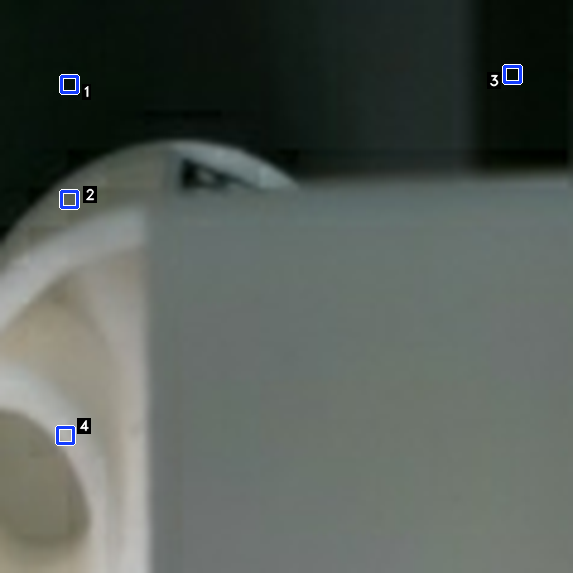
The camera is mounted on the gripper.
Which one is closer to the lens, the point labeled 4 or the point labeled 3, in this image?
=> point labeled 4
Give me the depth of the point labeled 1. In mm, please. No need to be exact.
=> 131
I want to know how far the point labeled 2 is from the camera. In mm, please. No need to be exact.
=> 126
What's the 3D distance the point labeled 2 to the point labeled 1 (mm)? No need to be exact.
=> 12
